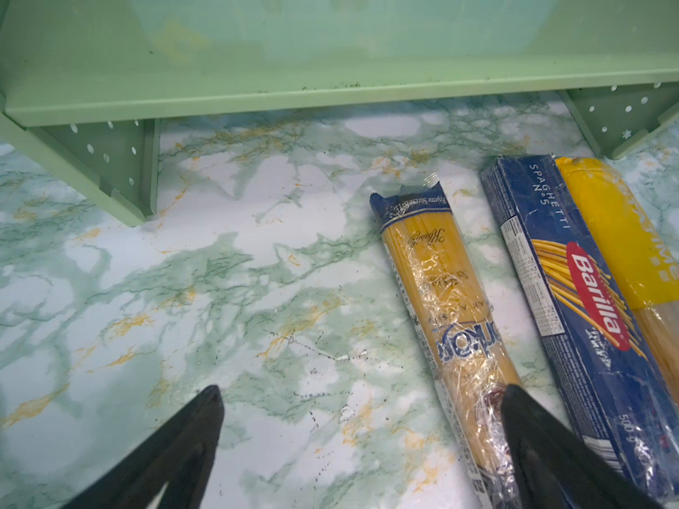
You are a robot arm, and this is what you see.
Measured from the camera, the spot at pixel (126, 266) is 24.6 centimetres away.
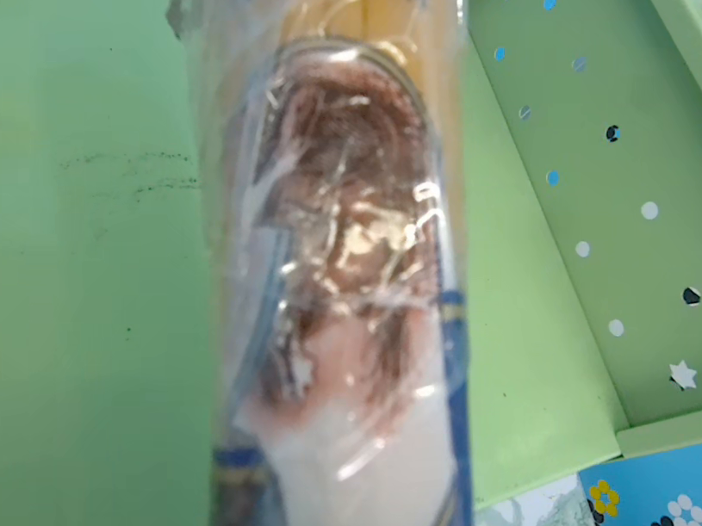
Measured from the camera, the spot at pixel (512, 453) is 18.4 centimetres away.
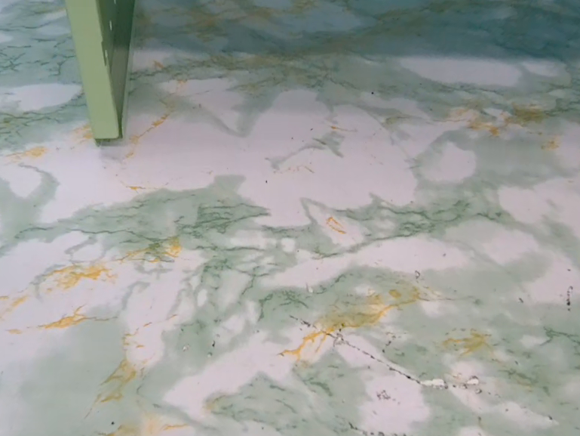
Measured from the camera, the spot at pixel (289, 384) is 20.8 centimetres away.
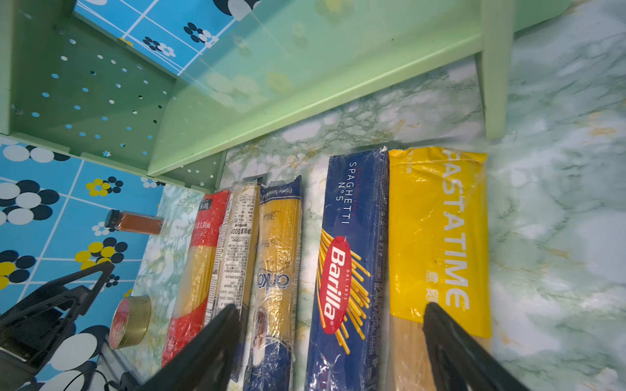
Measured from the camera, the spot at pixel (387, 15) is 15.6 centimetres away.
